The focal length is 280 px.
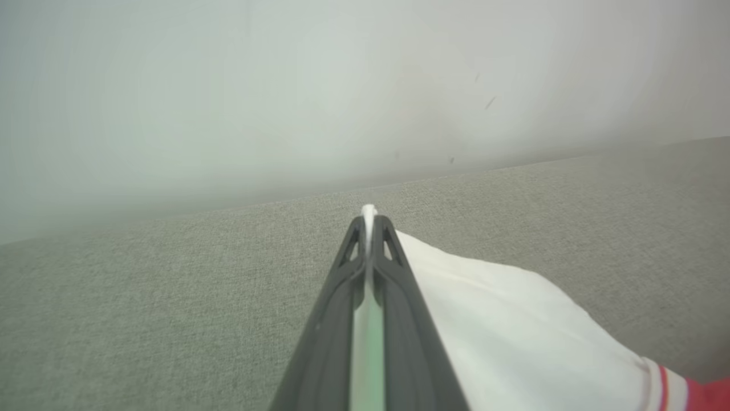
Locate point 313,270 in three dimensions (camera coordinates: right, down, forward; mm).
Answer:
(-34, 36, 183)

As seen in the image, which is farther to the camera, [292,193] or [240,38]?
[292,193]

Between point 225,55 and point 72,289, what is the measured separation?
0.708ft

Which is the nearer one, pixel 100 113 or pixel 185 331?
pixel 185 331

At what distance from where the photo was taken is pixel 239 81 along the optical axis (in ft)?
0.855

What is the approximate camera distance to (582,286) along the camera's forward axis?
0.186m

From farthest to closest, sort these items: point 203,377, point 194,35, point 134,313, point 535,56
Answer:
1. point 535,56
2. point 194,35
3. point 134,313
4. point 203,377

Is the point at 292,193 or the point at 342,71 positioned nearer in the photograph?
the point at 342,71

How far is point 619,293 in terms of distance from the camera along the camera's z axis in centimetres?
18.4

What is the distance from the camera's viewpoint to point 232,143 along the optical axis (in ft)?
0.992

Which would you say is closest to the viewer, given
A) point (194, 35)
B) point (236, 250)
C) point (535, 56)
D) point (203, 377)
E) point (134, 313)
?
point (203, 377)

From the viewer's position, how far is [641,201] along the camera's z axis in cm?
26.7

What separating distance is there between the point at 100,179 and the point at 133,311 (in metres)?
0.224

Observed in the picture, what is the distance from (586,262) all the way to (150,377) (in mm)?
287

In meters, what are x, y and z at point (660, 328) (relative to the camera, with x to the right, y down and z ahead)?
(0.191, 0.072, 0.166)

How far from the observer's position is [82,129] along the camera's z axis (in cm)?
24.7

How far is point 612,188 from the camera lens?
0.281 meters

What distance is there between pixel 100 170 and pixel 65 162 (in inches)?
1.17

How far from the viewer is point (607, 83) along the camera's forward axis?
380 mm

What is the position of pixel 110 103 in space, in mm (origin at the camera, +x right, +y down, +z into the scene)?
(-235, -105, 240)

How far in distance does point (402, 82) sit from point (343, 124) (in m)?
0.082

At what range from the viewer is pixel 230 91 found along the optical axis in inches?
10.41

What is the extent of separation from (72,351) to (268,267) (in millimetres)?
109
